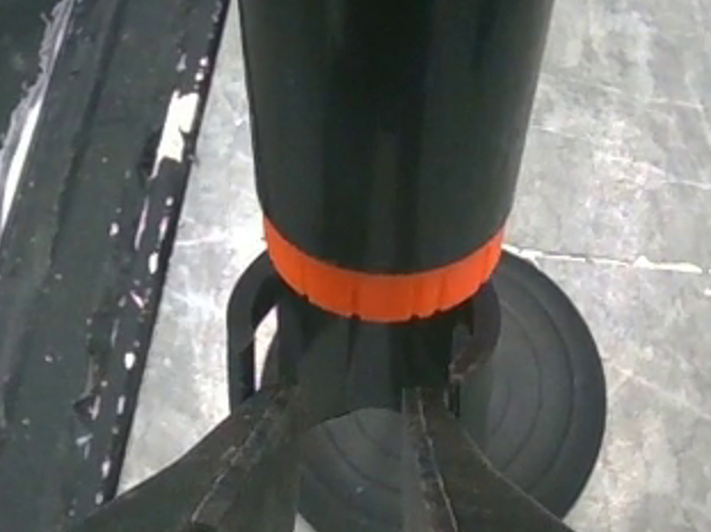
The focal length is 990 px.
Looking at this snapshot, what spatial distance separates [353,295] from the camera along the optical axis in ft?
0.414

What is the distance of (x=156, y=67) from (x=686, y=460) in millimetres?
249

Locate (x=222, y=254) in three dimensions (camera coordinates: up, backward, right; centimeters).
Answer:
(0.4, -36.7, -4.9)

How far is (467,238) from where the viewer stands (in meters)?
0.121

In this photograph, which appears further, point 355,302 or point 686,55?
point 686,55

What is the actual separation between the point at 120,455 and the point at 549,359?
0.492 feet

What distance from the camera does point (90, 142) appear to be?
0.389m

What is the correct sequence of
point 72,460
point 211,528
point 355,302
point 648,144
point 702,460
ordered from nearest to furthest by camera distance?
point 211,528 → point 355,302 → point 702,460 → point 72,460 → point 648,144

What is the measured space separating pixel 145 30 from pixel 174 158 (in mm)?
61

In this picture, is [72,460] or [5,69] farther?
[5,69]

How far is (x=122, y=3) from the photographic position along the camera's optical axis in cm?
41.4

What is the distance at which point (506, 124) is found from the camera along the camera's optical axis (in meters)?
0.110

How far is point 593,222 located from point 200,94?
0.161m

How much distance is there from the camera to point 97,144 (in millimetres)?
389

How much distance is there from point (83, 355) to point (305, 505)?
0.328 ft

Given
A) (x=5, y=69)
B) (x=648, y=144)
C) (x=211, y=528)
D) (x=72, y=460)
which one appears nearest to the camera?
(x=211, y=528)

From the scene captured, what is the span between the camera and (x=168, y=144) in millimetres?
386

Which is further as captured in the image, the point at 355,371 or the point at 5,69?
the point at 5,69

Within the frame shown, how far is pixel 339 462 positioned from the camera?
0.321m

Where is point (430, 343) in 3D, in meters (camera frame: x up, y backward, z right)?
(-0.011, -0.139, 0.011)

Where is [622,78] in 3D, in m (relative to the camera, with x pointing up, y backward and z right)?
(0.071, -0.378, 0.102)

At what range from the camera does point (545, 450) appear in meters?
0.313

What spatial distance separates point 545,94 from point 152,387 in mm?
183
